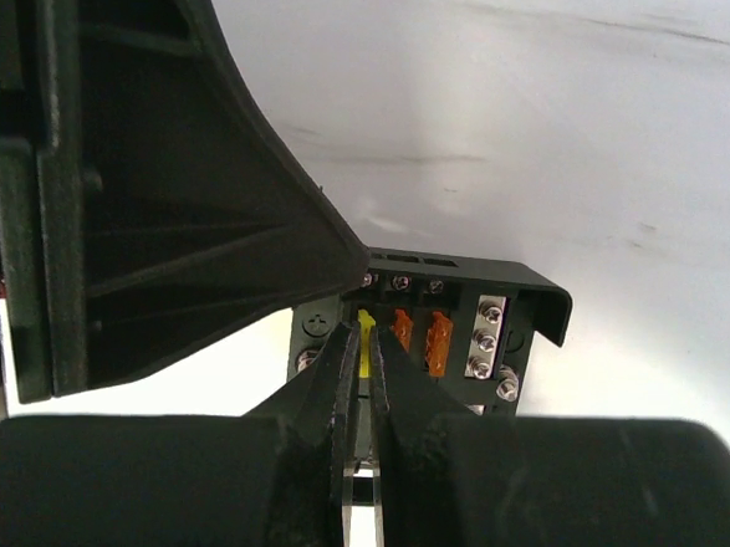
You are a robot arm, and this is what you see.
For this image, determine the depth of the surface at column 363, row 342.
13.4 centimetres.
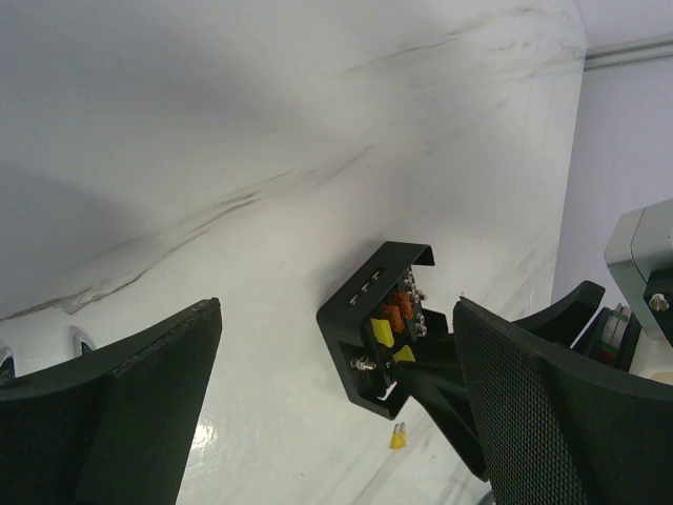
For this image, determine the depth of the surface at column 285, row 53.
20.6 centimetres.
